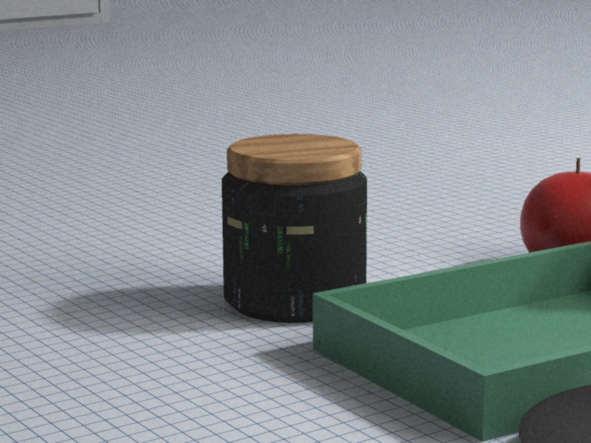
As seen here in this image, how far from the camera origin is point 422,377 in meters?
0.704

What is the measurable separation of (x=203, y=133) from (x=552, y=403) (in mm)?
782

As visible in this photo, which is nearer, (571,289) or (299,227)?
(299,227)

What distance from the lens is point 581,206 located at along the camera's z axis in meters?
0.895

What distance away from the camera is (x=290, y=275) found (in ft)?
2.708

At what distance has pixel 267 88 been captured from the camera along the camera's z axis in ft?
5.458

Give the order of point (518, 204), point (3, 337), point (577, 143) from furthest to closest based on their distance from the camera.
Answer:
point (577, 143) → point (518, 204) → point (3, 337)

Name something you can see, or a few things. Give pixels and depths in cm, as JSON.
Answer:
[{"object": "jar", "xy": [292, 223], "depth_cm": 81.8}]

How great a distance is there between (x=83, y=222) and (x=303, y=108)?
0.506 meters

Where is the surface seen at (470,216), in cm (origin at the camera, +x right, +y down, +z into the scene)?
(13.2, -0.4, 107.9)

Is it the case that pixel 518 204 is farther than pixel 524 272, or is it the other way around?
pixel 518 204

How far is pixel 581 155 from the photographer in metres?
1.291

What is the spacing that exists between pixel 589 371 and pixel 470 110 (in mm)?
843

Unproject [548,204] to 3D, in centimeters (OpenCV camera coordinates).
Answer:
(15.9, -1.0, 90.4)

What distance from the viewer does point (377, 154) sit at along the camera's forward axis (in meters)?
1.299

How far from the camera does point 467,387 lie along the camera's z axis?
67.3 centimetres

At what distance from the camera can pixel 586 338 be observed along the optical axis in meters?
0.801

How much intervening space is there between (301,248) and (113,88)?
891mm
